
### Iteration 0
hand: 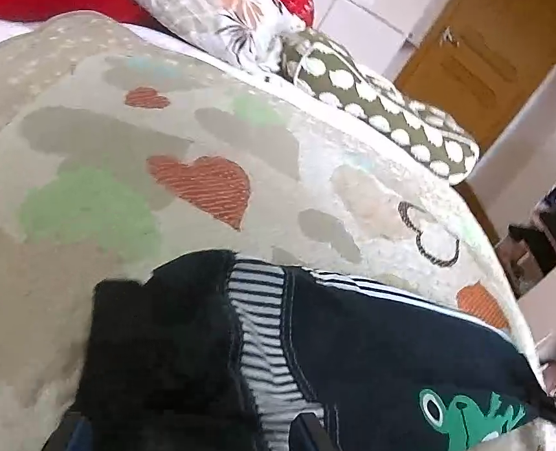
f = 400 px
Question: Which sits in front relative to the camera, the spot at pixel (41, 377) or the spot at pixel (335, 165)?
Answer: the spot at pixel (41, 377)


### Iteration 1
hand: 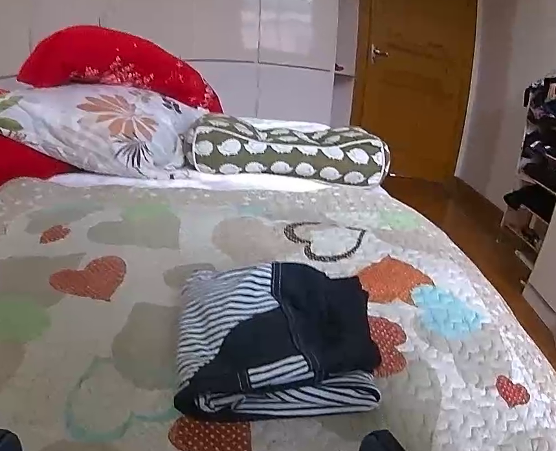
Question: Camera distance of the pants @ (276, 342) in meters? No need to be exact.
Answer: 0.28 metres

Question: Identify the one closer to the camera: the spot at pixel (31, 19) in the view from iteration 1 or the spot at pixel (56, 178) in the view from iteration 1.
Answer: the spot at pixel (56, 178) in the view from iteration 1

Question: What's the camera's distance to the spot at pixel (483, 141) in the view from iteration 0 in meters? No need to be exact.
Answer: 2.88 metres

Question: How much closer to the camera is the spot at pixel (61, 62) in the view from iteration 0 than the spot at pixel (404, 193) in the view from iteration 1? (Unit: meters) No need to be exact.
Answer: 2.39 metres

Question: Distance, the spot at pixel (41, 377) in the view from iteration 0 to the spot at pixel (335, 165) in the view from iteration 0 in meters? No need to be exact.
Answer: 0.40 metres

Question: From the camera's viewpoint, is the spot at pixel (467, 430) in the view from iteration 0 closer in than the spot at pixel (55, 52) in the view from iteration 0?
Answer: yes

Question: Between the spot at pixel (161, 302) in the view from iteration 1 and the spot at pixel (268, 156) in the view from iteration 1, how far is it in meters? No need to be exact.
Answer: 0.46 metres

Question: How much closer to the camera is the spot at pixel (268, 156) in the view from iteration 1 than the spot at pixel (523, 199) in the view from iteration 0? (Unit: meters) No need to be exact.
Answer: 1.68 metres

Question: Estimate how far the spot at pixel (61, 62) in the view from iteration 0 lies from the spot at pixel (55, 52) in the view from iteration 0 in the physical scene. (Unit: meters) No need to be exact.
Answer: 0.03 metres

